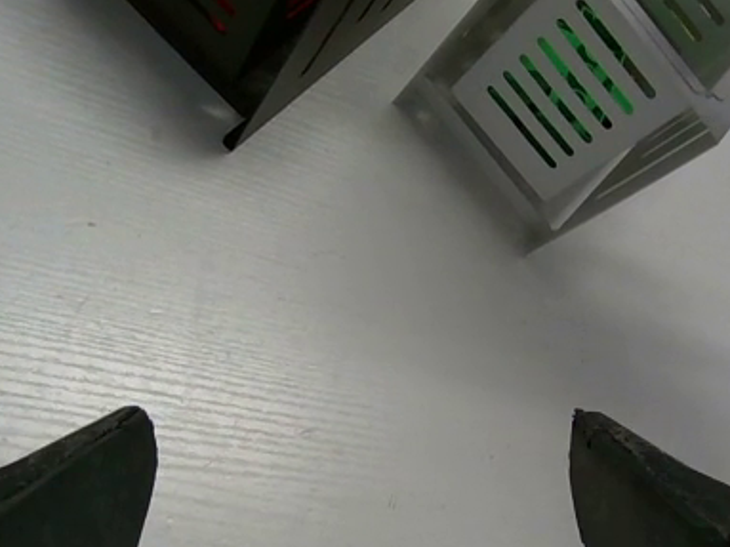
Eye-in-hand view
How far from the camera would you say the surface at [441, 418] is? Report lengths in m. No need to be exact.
0.35 m
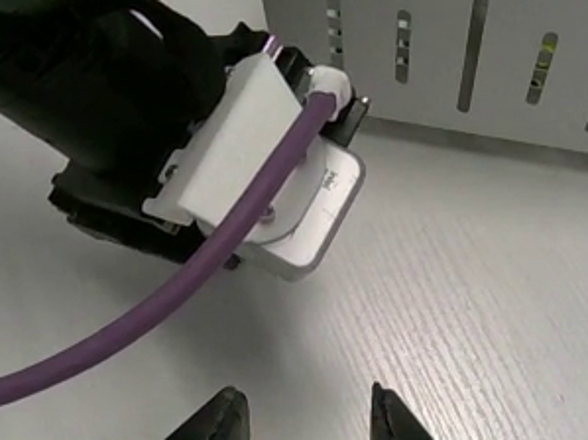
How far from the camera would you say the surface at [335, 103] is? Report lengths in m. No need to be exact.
0.22 m
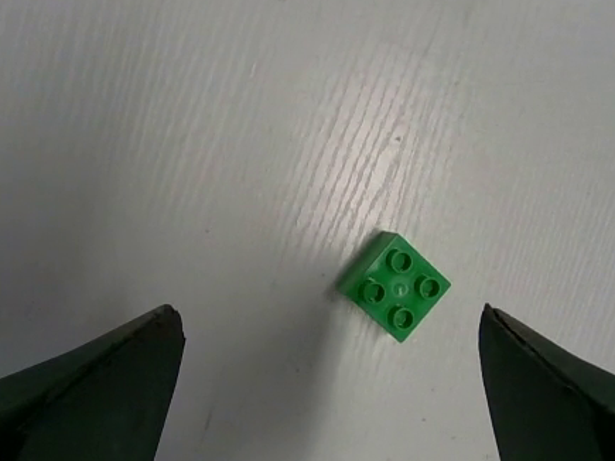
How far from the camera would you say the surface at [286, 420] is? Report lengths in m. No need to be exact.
0.23 m
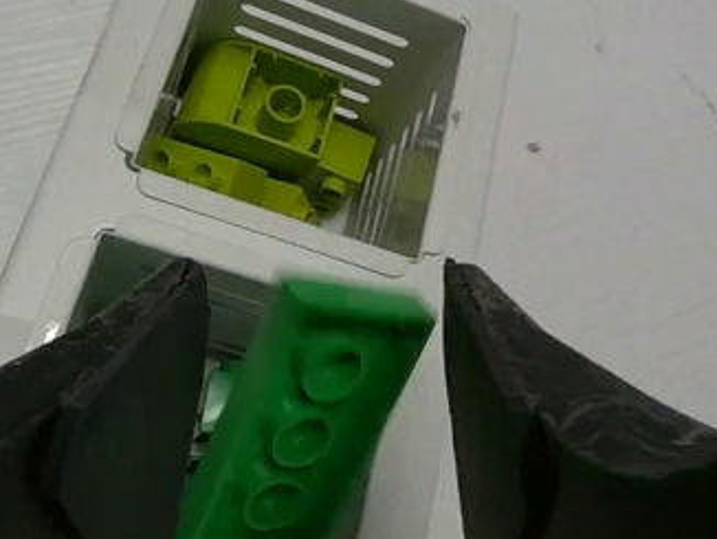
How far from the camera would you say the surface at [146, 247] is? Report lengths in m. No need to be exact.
0.20 m
